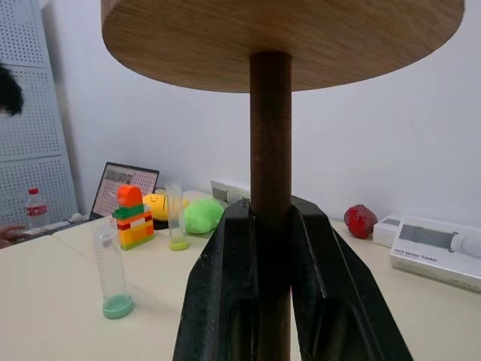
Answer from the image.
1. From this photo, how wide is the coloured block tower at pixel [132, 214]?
Around 6.4 centimeters, I'd say.
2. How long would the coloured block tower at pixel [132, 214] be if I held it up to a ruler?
Looks like 11.5 centimeters.
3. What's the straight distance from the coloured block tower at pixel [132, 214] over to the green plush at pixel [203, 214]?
I get 13.3 centimeters.
